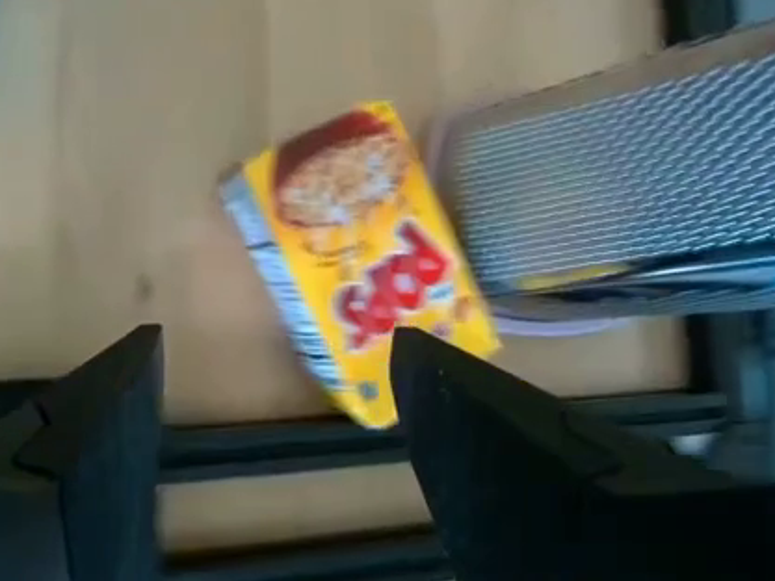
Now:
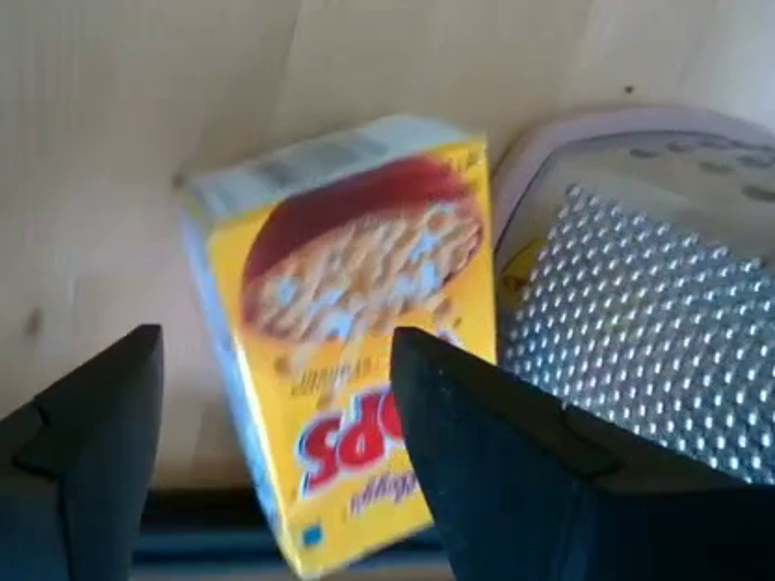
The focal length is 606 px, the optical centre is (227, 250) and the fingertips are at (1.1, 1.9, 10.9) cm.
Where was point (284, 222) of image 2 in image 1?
[285, 155]
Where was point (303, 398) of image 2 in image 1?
[328, 269]
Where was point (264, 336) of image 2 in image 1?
[292, 228]
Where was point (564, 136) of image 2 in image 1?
[451, 117]
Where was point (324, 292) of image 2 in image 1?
[321, 195]
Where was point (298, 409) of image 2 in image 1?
[326, 277]
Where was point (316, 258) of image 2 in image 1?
[310, 173]
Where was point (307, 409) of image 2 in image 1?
[333, 278]
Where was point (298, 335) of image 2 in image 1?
[313, 225]
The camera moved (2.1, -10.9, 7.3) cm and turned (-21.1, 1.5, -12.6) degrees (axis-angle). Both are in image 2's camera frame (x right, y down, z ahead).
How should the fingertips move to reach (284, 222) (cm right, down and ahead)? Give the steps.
Match in image 1: (285, 155)
Lens distortion: small
With the camera's turn undone = (285, 155) rotated by (21.1, -1.5, 12.6) degrees = (324, -81)
Disparity in y = -81 - 222 = -303 px
Pixels from centre = -81 - 250 = -331 px
Depth = (focal length * move down - pixels from centre * move ahead) / disparity = (606 * (-10.9) - (-331) * 7.3) / (-303) = (-6605.4 - (-2416.3)) / (-303) = -4189.1 / (-303) = 13.8 cm
Right of the camera = (x - centre x) * depth / focal length = (284 - 227) * 13.8 / 606 = 1.3 cm
Down from the camera = (y - centre y) * depth / focal length = (222 - 250) * 13.8 / 606 = -0.6 cm
From the fingertips = (right, down, depth) - fingertips = (1.3, -0.6, 13.8) - (1.1, 1.9, 10.9) = (0.2, -2.5, 2.9) cm
Between the fingers? no
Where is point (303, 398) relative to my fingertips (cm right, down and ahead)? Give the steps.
Match in image 1: (328, 269)
Lens distortion: small
With the camera's turn undone = (328, 269) rotated by (21.1, -1.5, 12.6) degrees = (335, 62)
Disparity in y = 62 - 398 = -336 px
Pixels from centre = 62 - 250 = -188 px
Depth = (focal length * move down - pixels from centre * move ahead) / disparity = (606 * (-10.9) - (-188) * 7.3) / (-336) = (-6605.4 - (-1372.4)) / (-336) = -5233 / (-336) = 15.6 cm
Right of the camera = (x - centre x) * depth / focal length = (303 - 227) * 15.6 / 606 = 2.0 cm
Down from the camera = (y - centre y) * depth / focal length = (398 - 250) * 15.6 / 606 = 3.8 cm
From the fingertips = (right, down, depth) - fingertips = (2.0, 3.8, 15.6) - (1.1, 1.9, 10.9) = (0.9, 1.9, 4.7) cm
Between the fingers? no
